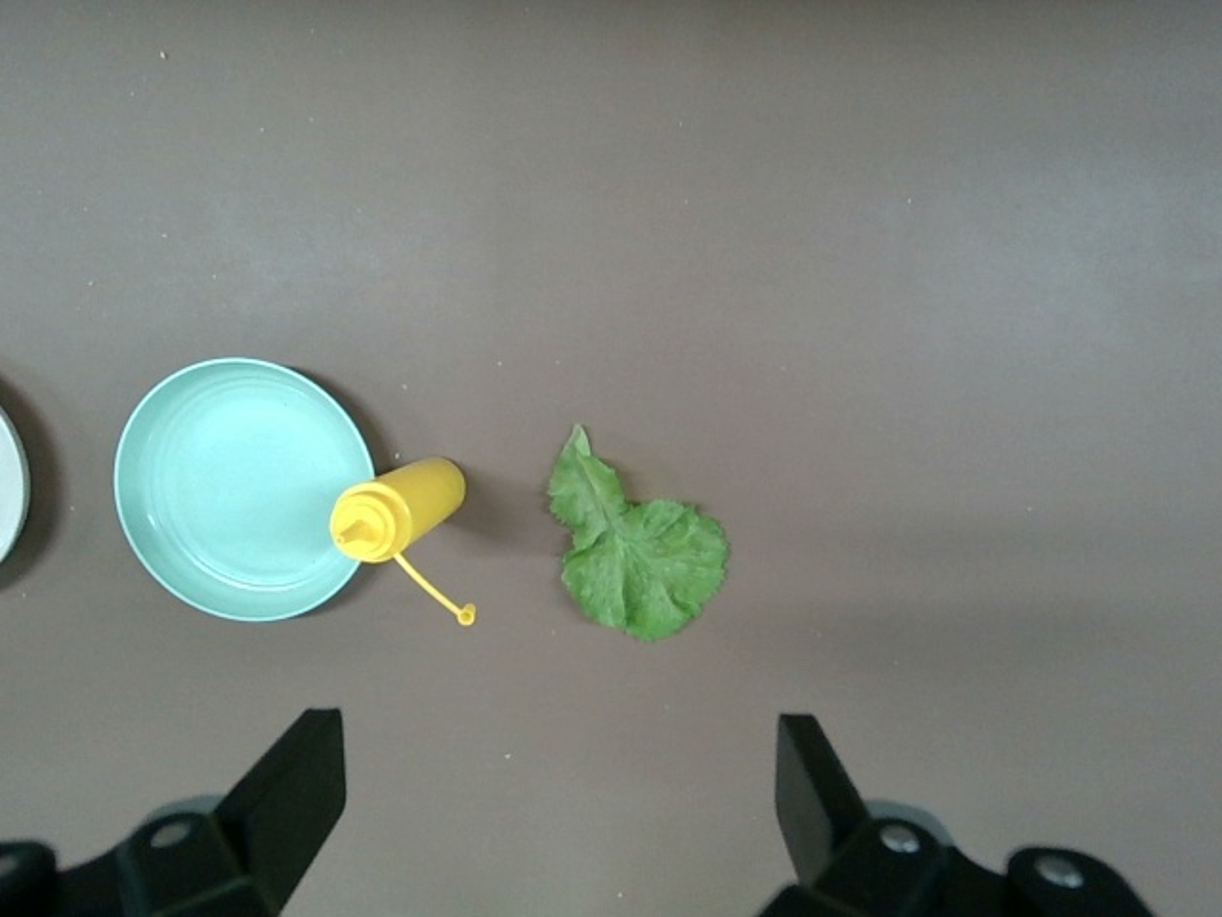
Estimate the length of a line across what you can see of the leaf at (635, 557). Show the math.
Physical size: about 14.2 cm
Edge pixels: (551, 498), (703, 604)
Size in the image = sqrt((703 - 551)^2 + (604 - 498)^2) = 185 px
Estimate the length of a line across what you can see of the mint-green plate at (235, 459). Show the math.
Physical size: about 19.6 cm
Edge pixels: (221, 615), (259, 362)
Size in the image = sqrt((259 - 221)^2 + (615 - 362)^2) = 256 px
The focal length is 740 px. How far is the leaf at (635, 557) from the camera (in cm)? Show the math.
Distance from the camera = focal length * physical size / size in the image = 740 * 14.2 / 185 = 56.8 cm
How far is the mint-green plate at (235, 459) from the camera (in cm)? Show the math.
Distance from the camera = focal length * physical size / size in the image = 740 * 19.6 / 256 = 56.7 cm
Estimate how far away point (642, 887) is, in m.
0.606
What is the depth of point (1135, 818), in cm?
58.1
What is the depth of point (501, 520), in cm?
56.7
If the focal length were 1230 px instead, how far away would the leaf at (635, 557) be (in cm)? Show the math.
Distance from the camera = focal length * physical size / size in the image = 1230 * 14.2 / 185 = 94.4 cm
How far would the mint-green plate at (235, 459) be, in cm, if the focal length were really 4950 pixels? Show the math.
Distance from the camera = focal length * physical size / size in the image = 4950 * 19.6 / 256 = 379.0 cm
